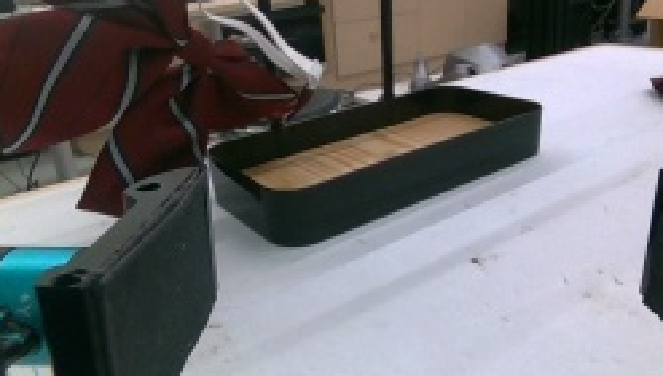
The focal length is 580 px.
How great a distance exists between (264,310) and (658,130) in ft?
1.02

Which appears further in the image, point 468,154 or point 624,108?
point 624,108

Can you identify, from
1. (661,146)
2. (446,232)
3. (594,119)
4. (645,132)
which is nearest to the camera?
(446,232)

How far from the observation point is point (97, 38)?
25.5 cm

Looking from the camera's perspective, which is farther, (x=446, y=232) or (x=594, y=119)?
(x=594, y=119)

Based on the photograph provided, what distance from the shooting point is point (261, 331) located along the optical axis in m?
0.23

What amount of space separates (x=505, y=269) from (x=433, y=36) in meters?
3.34

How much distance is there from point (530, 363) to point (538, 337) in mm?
15

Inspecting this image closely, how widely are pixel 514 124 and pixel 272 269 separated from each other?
0.17 meters

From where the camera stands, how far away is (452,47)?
11.480 feet

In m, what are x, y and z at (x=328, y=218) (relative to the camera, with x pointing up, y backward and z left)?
(-0.015, -0.289, 0.001)

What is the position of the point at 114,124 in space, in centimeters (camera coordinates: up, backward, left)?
(3.0, -28.4, 10.3)

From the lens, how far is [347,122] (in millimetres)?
399

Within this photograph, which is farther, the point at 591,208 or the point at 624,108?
the point at 624,108

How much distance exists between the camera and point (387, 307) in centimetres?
23.5

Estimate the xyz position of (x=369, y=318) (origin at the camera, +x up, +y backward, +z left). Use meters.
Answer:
(-0.051, -0.229, -0.015)

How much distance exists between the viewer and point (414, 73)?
319.7 cm

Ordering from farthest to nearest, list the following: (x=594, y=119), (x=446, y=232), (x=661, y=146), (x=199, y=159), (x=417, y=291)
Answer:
(x=594, y=119) → (x=661, y=146) → (x=199, y=159) → (x=446, y=232) → (x=417, y=291)

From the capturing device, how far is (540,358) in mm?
197

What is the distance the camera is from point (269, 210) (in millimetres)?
283

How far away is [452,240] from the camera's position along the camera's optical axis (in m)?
0.28

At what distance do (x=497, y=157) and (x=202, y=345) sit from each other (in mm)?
209

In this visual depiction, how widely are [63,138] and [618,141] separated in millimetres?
334
